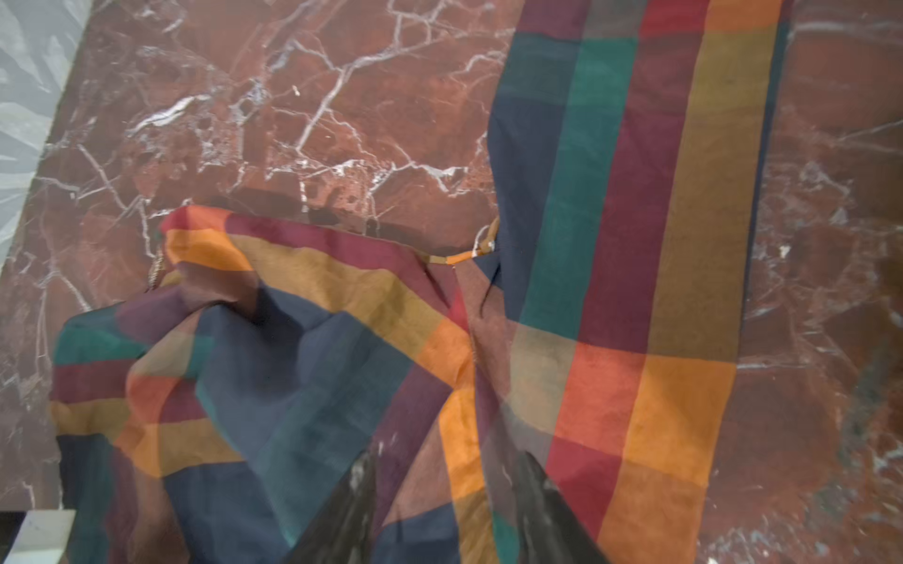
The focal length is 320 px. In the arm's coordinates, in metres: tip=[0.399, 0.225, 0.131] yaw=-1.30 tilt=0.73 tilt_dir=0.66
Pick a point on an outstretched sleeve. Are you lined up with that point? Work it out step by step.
Outstretched sleeve: at (629, 245)
Going straight down, the gripper lands at: (490, 408)
Gap right in the picture ≈ 0.085 m
Gap up in the picture ≈ 0.090 m
Picture right, in the arm's axes = (cos(yaw), sin(yaw)) = (cos(-1.30), sin(-1.30)) = (0.267, -0.964)
Picture up, in the arm's axes = (-sin(yaw), cos(yaw)) = (0.964, 0.267)
Move = gap right × picture right + gap up × picture up = 0.085 × (0.267, -0.964) + 0.090 × (0.964, 0.267) = (0.109, -0.058) m
Target = tip + move = (0.399, 0.225) + (0.109, -0.058) = (0.508, 0.167) m
Length of the move = √(0.109² + (-0.058)²) = 0.123 m
Lined up (within 0.02 m)? 0.123 ≥ 0.02, so no
